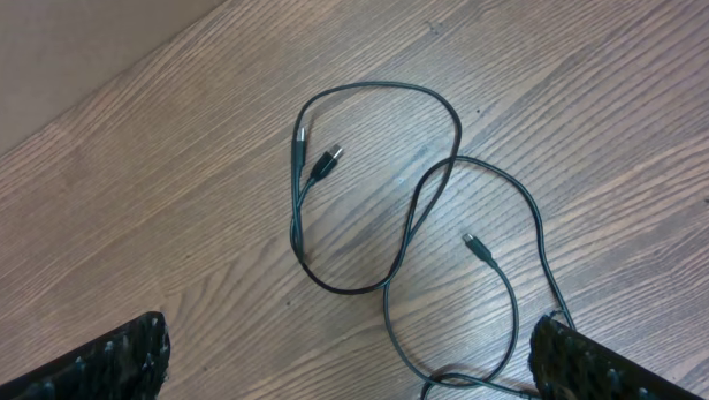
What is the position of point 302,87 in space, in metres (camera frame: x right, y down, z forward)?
(-0.055, -0.118, 0.393)

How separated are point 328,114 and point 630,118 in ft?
0.937

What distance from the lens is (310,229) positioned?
1.250ft

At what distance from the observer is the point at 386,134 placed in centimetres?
37.6

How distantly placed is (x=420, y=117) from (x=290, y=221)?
6.62 inches

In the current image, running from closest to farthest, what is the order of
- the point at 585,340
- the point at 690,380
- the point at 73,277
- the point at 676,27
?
the point at 585,340, the point at 690,380, the point at 676,27, the point at 73,277

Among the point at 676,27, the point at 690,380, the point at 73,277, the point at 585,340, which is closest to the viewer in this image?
the point at 585,340

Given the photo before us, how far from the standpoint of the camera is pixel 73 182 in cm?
42.6

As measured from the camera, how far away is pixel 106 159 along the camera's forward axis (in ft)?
1.385

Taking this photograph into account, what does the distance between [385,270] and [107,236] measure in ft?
1.019

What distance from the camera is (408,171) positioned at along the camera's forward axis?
37.1cm

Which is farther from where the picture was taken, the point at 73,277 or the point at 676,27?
the point at 73,277

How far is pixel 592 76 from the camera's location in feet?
1.152

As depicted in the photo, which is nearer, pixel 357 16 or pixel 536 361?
pixel 536 361

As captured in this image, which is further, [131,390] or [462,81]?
[462,81]

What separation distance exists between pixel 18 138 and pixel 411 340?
501mm

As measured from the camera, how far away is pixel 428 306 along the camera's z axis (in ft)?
1.177

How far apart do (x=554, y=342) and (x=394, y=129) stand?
0.308 metres

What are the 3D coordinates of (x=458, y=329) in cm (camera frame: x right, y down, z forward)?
(9.9, 12.2, 35.3)

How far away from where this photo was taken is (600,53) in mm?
352

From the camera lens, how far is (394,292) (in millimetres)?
364

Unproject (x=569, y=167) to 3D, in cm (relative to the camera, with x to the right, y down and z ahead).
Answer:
(20.1, -3.0, 34.9)

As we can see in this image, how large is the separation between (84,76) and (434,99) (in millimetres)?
378
